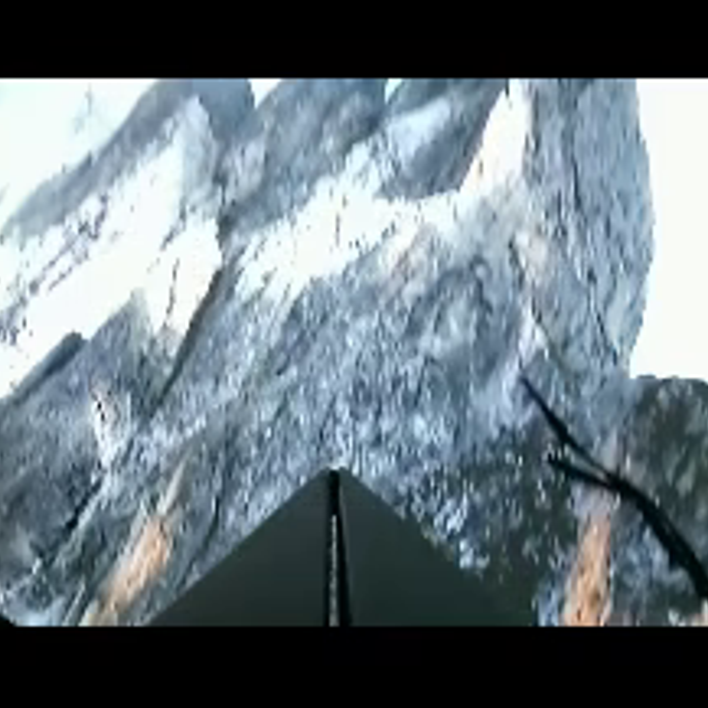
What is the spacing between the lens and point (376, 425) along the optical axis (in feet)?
2.040

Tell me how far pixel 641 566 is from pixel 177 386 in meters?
0.402

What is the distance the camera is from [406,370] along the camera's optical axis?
63.2 centimetres

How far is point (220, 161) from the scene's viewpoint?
2.408 ft

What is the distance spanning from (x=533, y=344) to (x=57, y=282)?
0.451 meters

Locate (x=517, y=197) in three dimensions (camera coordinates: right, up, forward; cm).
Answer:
(14.1, 13.5, 66.9)

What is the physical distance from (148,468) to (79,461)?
0.067 metres

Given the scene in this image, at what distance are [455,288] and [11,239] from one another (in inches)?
17.61

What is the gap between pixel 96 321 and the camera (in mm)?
698

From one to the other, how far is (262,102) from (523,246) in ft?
0.969

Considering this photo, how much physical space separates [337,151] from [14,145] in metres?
0.350

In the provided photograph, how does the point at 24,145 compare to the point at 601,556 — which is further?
the point at 24,145

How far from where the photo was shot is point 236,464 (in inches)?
24.71

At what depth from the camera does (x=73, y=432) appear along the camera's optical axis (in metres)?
0.662

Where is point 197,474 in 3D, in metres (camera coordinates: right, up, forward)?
(-0.134, -0.104, 0.631)

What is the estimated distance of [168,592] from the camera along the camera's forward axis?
60.1 cm

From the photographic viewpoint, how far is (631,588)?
0.552 meters

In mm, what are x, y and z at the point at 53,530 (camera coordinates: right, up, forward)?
(-262, -154, 633)

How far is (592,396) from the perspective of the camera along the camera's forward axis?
0.601m
